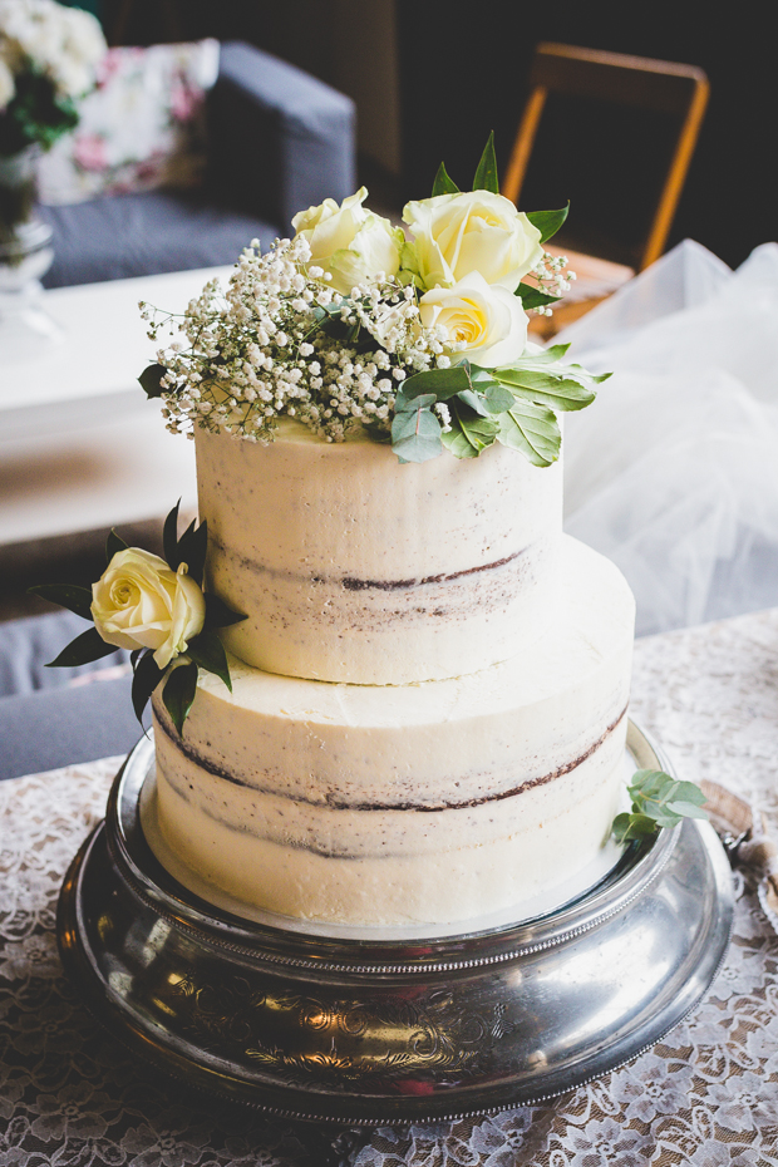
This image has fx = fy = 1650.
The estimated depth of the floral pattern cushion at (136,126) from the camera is 281.7 centimeters.
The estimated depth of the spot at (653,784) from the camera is 90.1 centimeters.
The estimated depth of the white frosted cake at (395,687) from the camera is 80.6 centimeters.
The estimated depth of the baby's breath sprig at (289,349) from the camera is 75.4 centimeters.
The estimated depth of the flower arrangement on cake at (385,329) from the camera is 74.1 centimeters.
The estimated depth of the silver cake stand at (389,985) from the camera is 77.1 centimeters.
